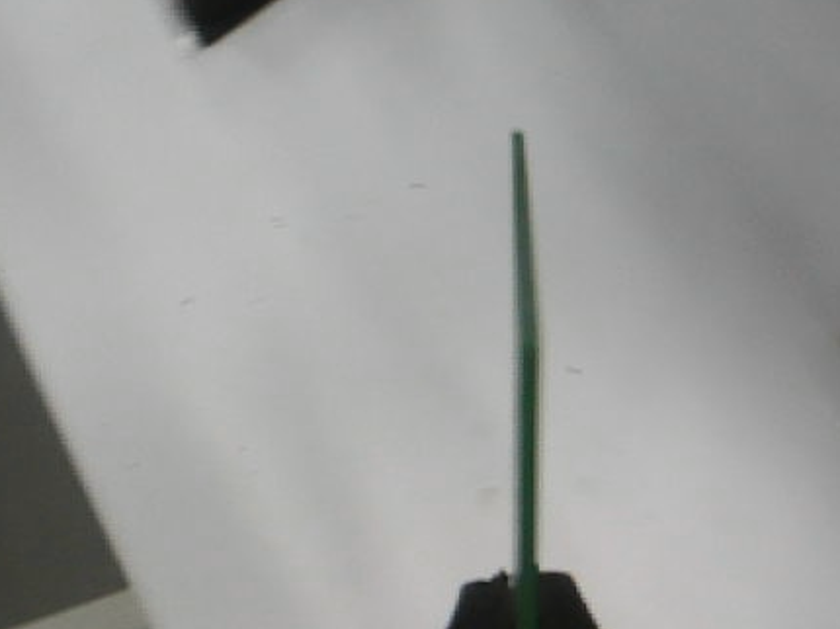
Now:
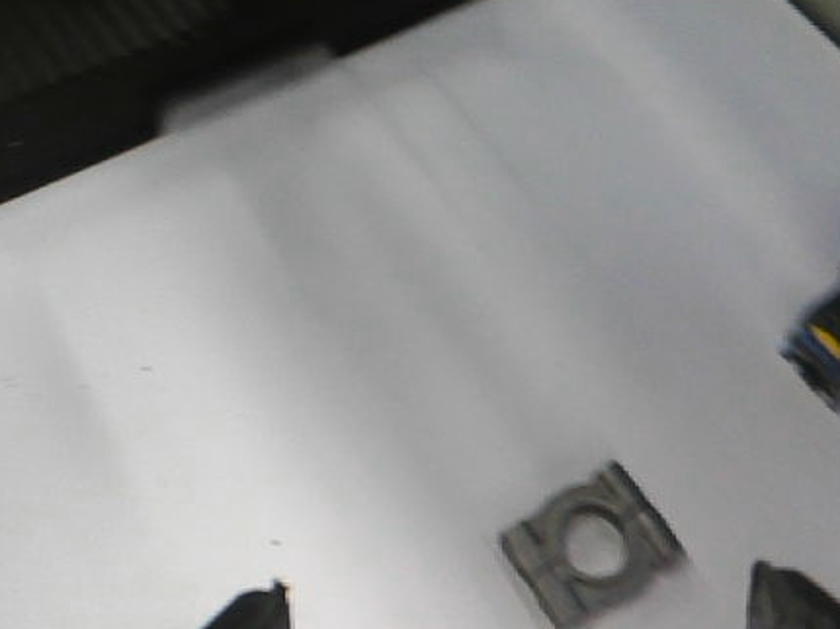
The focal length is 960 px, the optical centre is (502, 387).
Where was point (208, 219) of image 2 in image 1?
out of view
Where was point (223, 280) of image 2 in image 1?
[493, 60]
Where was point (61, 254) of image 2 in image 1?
[321, 62]
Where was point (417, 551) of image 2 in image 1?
[756, 358]
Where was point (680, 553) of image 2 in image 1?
out of view
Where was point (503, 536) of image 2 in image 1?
out of view
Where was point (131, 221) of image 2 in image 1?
[386, 9]
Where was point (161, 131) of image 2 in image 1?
out of view
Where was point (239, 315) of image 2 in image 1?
[515, 100]
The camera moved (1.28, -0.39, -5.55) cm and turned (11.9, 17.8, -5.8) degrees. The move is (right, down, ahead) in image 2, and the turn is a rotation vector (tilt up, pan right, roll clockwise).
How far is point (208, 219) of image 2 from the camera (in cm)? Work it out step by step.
Match in image 1: out of view, so can't triangulate
Depth ≈ 39.1 cm
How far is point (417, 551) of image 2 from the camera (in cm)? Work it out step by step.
Match in image 1: (756, 358)
Lens distortion: small
With the camera's turn undone = (756, 358) rotated by (-11.9, -17.8, 5.8) degrees = (445, 569)
Shift in x = 445 - 417 = 28 px
Pixels from centre = 445 - 502 = -57 px
Depth = (focal length · move right - pixels from centre · move ahead) / shift = (960 · 1.28 - (-57) · (-5.55)) / 28 = (1228.8 - 316.35) / 28 = 912.45 / 28 = 32.6 cm
